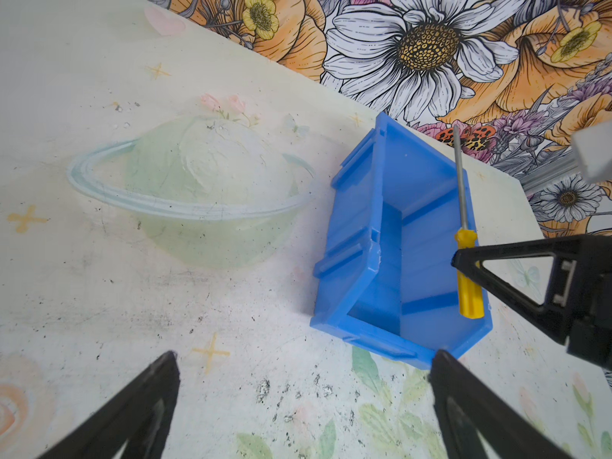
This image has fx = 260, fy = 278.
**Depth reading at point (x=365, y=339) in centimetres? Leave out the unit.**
26.5

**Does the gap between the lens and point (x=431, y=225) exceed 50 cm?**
No.

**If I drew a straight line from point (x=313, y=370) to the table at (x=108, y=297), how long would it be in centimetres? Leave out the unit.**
20.1

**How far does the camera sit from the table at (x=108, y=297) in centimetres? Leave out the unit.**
22.1

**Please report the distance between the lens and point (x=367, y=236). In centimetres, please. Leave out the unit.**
23.0

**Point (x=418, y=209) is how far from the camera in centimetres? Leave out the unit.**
40.3

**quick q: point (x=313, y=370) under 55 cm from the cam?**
Yes.

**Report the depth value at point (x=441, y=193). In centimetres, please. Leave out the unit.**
37.0

